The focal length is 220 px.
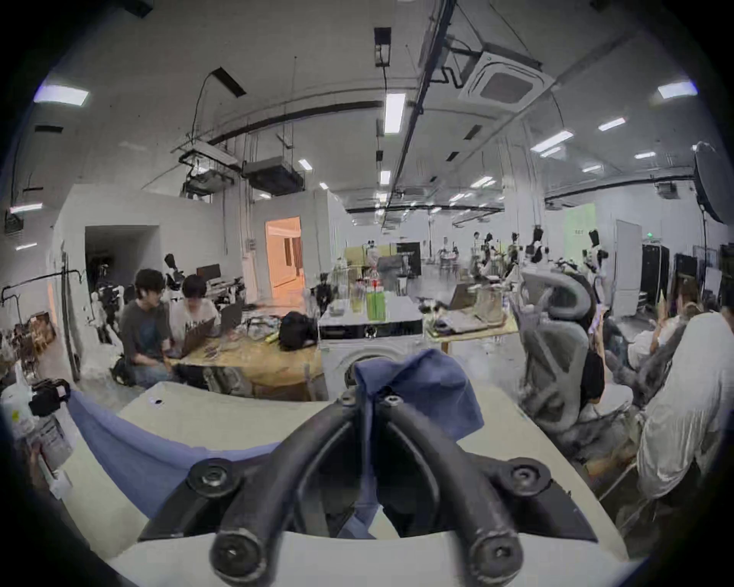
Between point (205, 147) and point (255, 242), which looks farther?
point (255, 242)

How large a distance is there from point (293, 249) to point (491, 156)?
6960mm

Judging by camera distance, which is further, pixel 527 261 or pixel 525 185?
pixel 525 185

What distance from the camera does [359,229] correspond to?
7.795m

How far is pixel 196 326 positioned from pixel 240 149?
5774mm

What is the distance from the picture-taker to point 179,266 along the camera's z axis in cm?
372.4

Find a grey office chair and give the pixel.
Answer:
(555, 346)

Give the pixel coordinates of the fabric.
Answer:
(422, 381)

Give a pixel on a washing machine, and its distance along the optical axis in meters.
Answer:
(374,341), 1.169 meters

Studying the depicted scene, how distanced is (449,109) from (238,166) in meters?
5.851

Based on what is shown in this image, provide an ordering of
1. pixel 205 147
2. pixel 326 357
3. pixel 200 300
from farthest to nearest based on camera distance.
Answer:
pixel 205 147 > pixel 200 300 > pixel 326 357

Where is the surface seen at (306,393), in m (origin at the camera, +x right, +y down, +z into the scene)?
(-0.396, 0.654, 1.304)

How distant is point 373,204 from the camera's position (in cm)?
792.4

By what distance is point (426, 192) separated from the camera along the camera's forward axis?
7767 mm

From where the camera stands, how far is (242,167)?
174.54 inches

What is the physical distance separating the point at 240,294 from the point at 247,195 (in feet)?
11.901

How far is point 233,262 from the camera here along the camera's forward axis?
5.284 metres

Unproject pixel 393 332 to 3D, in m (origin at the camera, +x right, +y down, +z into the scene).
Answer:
(0.143, 0.211, 1.163)

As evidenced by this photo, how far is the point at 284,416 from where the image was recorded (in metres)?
0.815

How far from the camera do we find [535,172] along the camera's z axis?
4323mm
